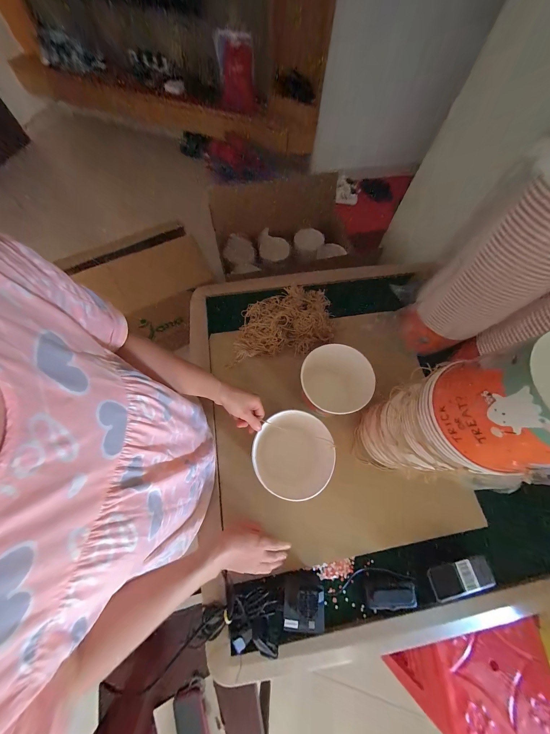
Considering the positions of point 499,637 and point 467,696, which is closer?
point 467,696

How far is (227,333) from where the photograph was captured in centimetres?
69.8

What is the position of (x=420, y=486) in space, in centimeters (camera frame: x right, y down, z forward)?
(32.9, 26.9, 52.9)

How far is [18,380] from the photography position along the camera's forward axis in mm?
185

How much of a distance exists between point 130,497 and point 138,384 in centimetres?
12.5

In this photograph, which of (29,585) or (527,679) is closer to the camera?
(29,585)

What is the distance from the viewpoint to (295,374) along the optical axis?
2.181 feet

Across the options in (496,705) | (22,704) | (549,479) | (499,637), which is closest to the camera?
(22,704)

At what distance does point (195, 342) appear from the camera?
29.95 inches

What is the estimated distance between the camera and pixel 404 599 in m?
0.480

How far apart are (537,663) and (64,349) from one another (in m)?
1.224

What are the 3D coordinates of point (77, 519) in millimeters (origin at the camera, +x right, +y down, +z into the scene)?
(-170, 132, 203)

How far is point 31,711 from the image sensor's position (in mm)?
172

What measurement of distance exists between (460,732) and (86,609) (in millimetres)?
939

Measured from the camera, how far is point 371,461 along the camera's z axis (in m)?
0.577

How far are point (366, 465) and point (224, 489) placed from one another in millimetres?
351

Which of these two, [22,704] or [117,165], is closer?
[22,704]

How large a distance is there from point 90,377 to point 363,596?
25.56 inches

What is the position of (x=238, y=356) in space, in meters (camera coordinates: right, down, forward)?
(-0.103, -0.030, 0.665)

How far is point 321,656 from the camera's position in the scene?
1.481ft

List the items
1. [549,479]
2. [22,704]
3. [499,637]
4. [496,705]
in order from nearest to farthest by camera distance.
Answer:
[22,704]
[549,479]
[496,705]
[499,637]

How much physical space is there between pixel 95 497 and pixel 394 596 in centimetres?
60.5

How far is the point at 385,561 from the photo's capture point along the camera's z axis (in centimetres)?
50.8
